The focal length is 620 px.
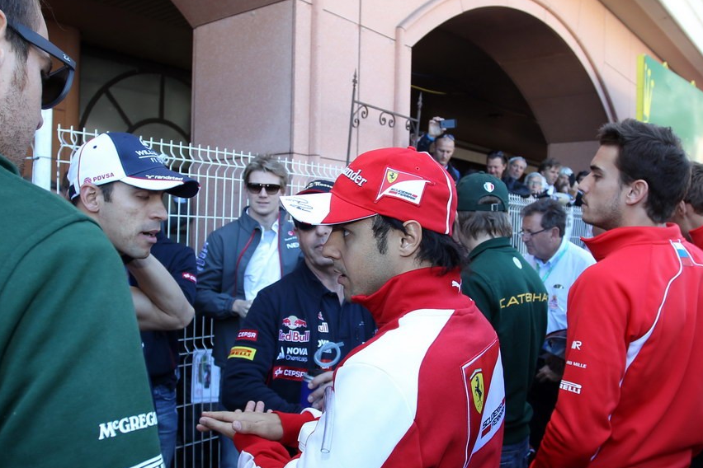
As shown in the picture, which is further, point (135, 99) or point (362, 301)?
point (135, 99)

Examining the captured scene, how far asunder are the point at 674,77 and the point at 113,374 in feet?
45.2

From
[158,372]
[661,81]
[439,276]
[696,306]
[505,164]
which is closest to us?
[439,276]

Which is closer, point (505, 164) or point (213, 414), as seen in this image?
point (213, 414)

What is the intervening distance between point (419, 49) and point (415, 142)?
6.00 metres

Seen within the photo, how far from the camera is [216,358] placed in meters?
4.10

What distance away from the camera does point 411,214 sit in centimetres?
176

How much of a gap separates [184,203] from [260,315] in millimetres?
2561

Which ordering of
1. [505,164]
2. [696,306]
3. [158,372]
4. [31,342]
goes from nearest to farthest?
[31,342] < [696,306] < [158,372] < [505,164]

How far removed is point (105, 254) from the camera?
887 mm

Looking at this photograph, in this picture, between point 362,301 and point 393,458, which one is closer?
point 393,458

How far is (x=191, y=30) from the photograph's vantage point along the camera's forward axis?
9.80 metres

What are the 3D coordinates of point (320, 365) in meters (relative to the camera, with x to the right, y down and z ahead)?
(-0.14, 0.59, 2.75)

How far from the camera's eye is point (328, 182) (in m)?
3.15

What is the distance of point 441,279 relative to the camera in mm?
1765

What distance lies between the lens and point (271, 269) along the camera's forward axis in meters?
4.17

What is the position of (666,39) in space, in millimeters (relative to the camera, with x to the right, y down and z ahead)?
(6760, -4157, 13415)

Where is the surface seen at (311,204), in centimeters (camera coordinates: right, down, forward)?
(-15, -11, 227)

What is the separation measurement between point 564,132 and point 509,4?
4.11 meters

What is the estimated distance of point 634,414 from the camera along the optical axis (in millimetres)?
2129

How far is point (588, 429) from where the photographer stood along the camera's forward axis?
2.04 meters

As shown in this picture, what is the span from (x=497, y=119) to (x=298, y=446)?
17426 mm

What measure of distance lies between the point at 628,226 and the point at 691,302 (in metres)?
0.37
